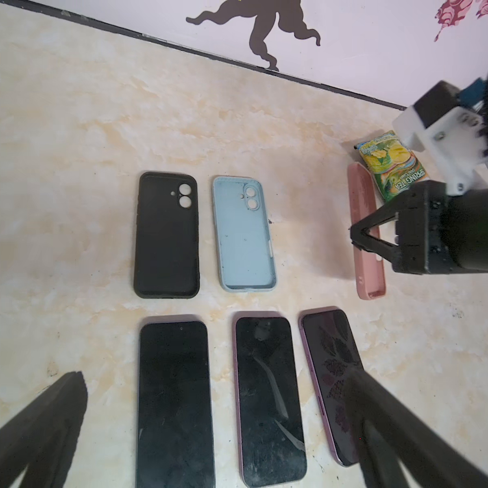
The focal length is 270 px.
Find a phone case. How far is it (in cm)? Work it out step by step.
Pixel: (245, 253)
Endpoints: (239, 177), (248, 290)
Size in the image = √((248 - 239)² + (290 - 177)²) = 113 px
Physical size ≈ 15.1 cm
Distance = focal length · physical size / size in the image = 270 · 15.1 / 113 = 36.1 cm
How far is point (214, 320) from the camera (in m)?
0.311
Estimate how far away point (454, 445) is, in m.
0.336
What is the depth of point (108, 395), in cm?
25.6
